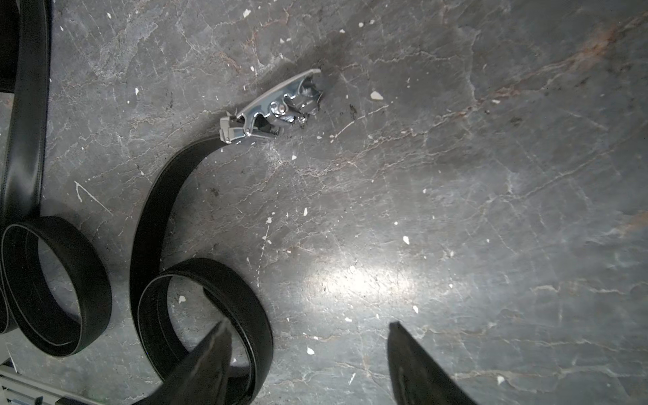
(1) If a gradient fades the image to black at its top edge, which of the silver buckle at (287, 104) or the black belt at (228, 291) would be dimmed more?
Solution: the silver buckle
(2) Measuring distance in pixels from the image's bottom edge, which of the silver buckle at (287, 104) or the black belt at (228, 291) is closer?
Solution: the black belt
